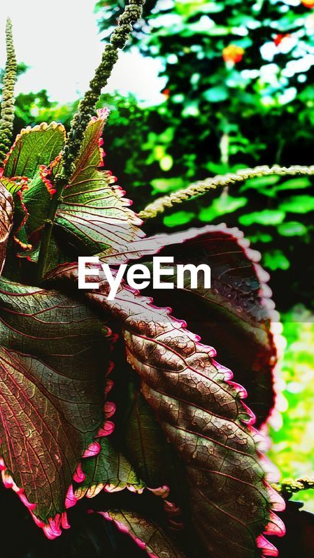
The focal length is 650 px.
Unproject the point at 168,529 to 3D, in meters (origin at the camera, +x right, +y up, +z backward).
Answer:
(0.01, -0.14, -0.36)

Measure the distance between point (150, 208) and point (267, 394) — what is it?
15 centimetres

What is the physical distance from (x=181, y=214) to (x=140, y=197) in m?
0.68

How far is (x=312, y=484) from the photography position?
402 millimetres

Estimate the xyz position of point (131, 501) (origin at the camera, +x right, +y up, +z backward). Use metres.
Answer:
(-0.01, -0.12, -0.37)

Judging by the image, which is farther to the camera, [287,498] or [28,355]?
[287,498]

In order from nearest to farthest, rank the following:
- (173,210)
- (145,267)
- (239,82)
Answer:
(145,267), (173,210), (239,82)

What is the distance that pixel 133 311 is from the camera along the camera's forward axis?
330 mm

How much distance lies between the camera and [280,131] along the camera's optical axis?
7.35 feet

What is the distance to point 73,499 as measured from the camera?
12.4 inches

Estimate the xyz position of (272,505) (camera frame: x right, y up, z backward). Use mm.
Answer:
(55, -108, -315)

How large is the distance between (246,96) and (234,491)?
1.92 meters

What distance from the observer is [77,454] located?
322 millimetres

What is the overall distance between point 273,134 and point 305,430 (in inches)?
42.8

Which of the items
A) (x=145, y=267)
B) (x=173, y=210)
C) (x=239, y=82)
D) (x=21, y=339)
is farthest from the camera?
(x=239, y=82)

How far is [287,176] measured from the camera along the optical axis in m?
2.13

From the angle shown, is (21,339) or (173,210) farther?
(173,210)

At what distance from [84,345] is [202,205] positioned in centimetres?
157

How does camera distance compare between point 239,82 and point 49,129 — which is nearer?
point 49,129

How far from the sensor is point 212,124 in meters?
1.98

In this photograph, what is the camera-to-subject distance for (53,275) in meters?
0.37

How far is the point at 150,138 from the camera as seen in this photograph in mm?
1334

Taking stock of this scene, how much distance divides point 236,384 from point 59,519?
0.10m
